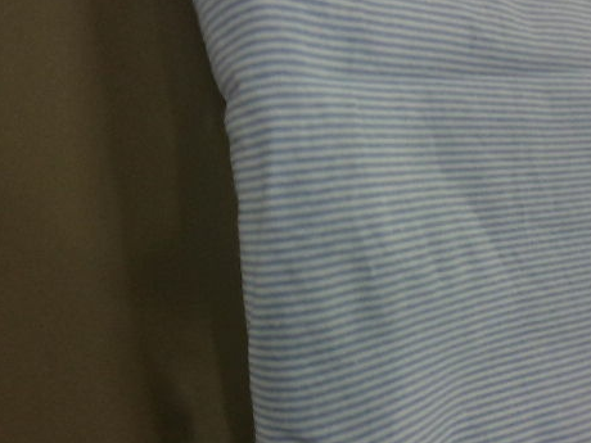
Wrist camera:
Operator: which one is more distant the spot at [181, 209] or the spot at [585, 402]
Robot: the spot at [585, 402]
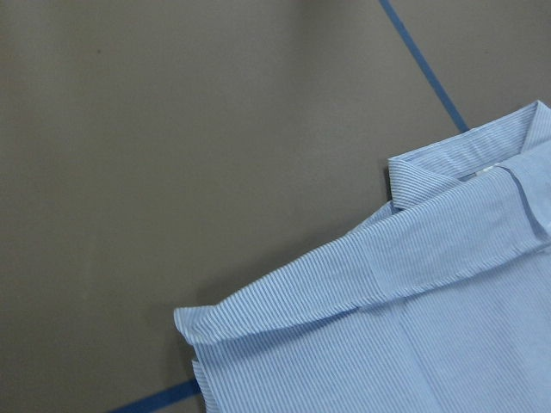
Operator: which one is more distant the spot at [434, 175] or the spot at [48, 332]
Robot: the spot at [434, 175]
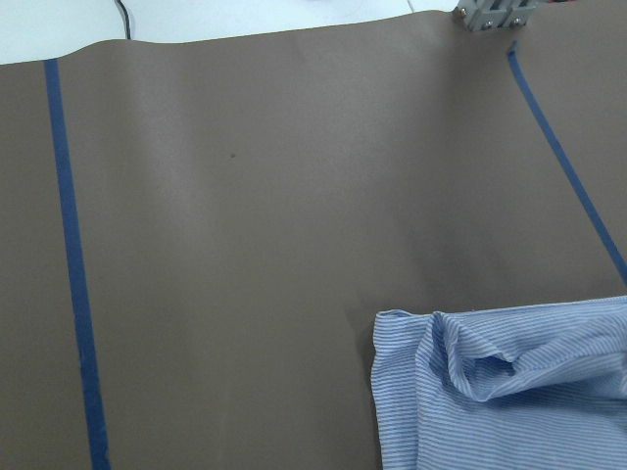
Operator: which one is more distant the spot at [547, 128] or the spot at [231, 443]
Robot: the spot at [547, 128]
